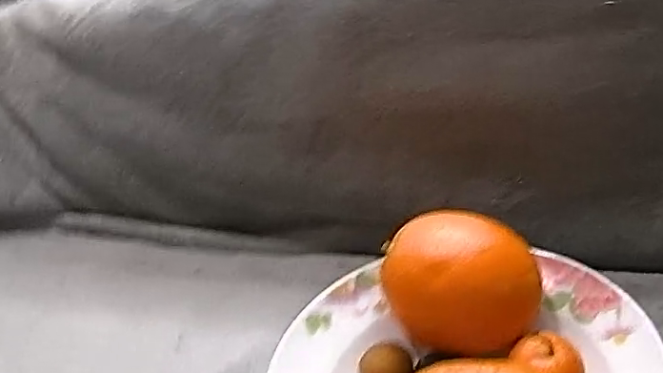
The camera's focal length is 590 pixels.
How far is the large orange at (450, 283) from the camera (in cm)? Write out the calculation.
Real size ≈ 7.1 cm
Opposite edges: (382, 283), (540, 283)
Size in the image = 540 − 382 = 158 px
Distance from the camera = focal length × real size / size in the image = 590 × 7.1 / 158 = 26.5 cm
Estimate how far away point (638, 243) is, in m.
0.305
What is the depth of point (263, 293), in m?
0.358
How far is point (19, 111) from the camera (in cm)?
39.7
